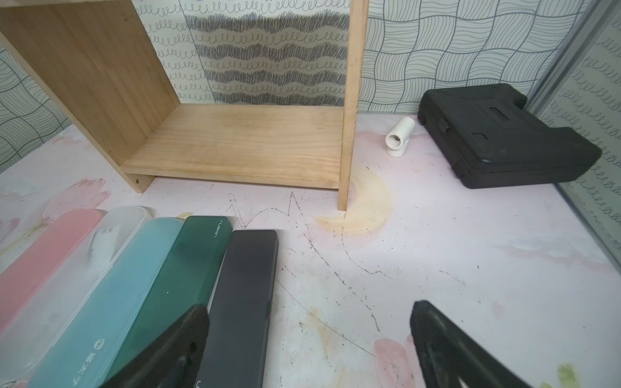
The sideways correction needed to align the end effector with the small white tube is 6.7 in to the right.
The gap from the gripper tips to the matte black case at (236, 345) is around 7.5 in.
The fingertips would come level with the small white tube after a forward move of 13.9 in.
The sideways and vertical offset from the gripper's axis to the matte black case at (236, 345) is 3.0 in to the left and 6.1 in down.
